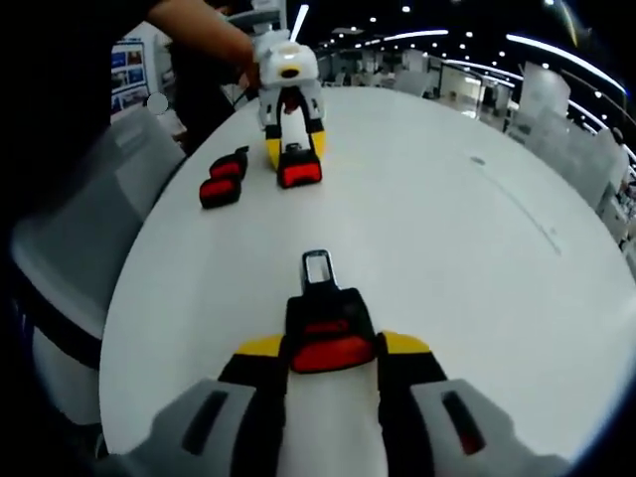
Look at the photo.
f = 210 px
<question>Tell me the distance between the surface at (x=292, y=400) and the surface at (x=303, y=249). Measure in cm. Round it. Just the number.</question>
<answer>12</answer>
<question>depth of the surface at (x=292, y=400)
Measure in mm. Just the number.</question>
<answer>99</answer>
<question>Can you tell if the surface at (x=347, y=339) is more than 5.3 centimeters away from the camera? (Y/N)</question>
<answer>Y.</answer>
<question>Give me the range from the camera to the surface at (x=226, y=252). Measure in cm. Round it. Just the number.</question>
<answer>18</answer>
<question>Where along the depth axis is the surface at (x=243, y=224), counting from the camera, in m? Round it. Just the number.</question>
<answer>0.21</answer>
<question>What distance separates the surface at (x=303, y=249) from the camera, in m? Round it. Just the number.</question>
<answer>0.18</answer>
